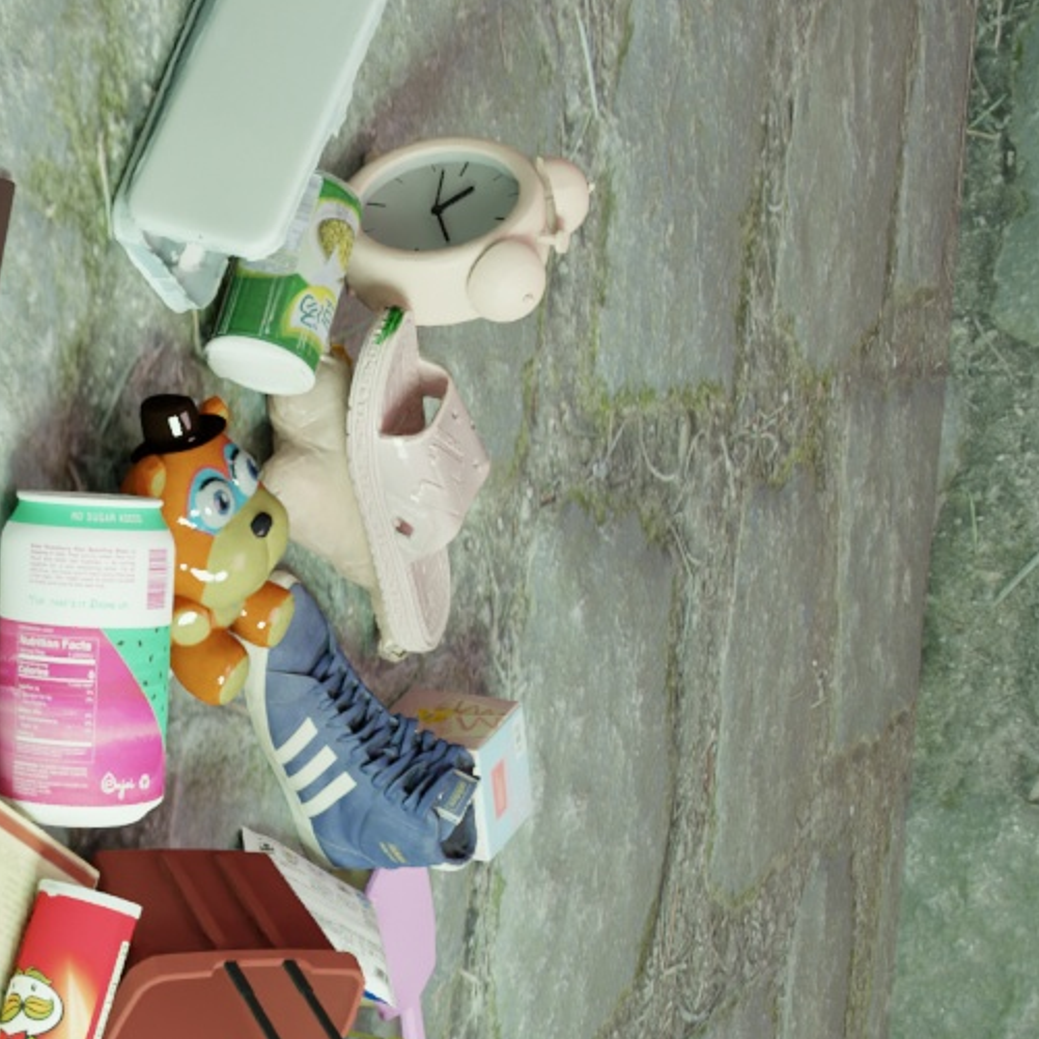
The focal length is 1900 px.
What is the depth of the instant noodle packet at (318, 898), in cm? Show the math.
Edge pixels: (245, 827), (394, 1005)
Real span parallel to the image plane: about 15.1 cm
Span in pixels = sqrt((394 - 245)^2 + (1005 - 827)^2) = 232 px
Depth = focal length * real span / span in pixels = 1900 * 15.1 / 232 = 123.7 cm
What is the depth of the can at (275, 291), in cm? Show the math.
Edge pixels: (326, 174), (248, 389)
Real span parallel to the image plane: about 13.5 cm
Span in pixels = sqrt((326 - 248)^2 + (389 - 174)^2) = 229 px
Depth = focal length * real span / span in pixels = 1900 * 13.5 / 229 = 112.0 cm
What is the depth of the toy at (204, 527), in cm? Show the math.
Edge pixels: (155, 395), (238, 696)
Real span parallel to the image plane: about 17.6 cm
Span in pixels = sqrt((238 - 155)^2 + (696 - 395)^2) = 312 px
Depth = focal length * real span / span in pixels = 1900 * 17.6 / 312 = 107.2 cm
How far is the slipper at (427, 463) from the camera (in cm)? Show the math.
Edge pixels: (381, 313), (435, 648)
Real span parallel to the image plane: about 21.3 cm
Span in pixels = sqrt((435 - 381)^2 + (648 - 313)^2) = 339 px
Depth = focal length * real span / span in pixels = 1900 * 21.3 / 339 = 119.4 cm
